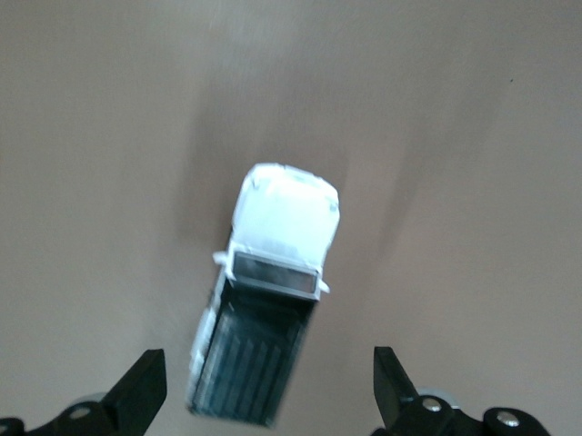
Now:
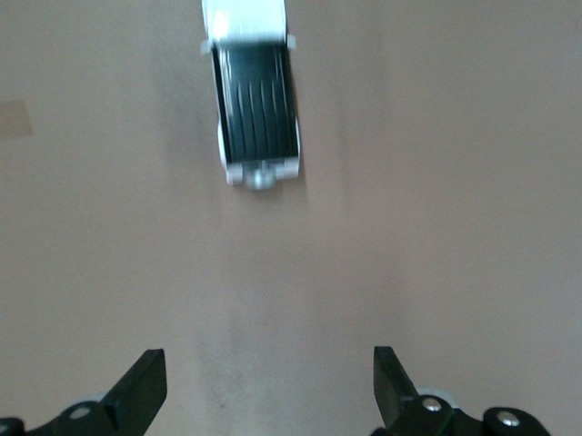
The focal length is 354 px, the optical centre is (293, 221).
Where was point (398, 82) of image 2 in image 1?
[447, 274]
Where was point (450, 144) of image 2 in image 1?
[469, 355]
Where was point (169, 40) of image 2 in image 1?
[209, 131]
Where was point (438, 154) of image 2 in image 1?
[452, 360]
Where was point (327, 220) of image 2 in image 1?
[305, 386]
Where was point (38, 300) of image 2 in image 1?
out of view
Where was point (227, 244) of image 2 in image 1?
[184, 374]
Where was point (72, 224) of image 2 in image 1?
[6, 293]
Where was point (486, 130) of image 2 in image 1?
[513, 353]
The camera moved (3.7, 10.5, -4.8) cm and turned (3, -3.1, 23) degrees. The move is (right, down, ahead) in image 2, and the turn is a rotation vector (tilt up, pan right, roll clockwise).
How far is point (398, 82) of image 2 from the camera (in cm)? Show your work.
Same point in image 1: (447, 274)
Lens distortion: small
Without the rotation = (447, 274) rotated by (-3, 3.1, -23) degrees = (483, 224)
Shift in y = 224 - 82 = 142 px
Pixels from centre = 224 - 221 = 3 px
Depth = (focal length · move down - pixels from centre · move ahead) / shift = (354 · 10.5 - 3 · (-4.8)) / 142 = (3717 - (-14.4)) / 142 = 3731.4 / 142 = 26.3 cm
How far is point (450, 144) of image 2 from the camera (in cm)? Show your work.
Same point in image 1: (469, 355)
Lens distortion: small
Without the rotation = (469, 355) rotated by (-3, 3.1, -23) degrees = (541, 293)
Shift in y = 293 - 144 = 149 px
Pixels from centre = 293 - 221 = 72 px
Depth = (focal length · move down - pixels from centre · move ahead) / shift = (354 · 10.5 - 72 · (-4.8)) / 149 = (3717 - (-345.6)) / 149 = 4062.6 / 149 = 27.3 cm
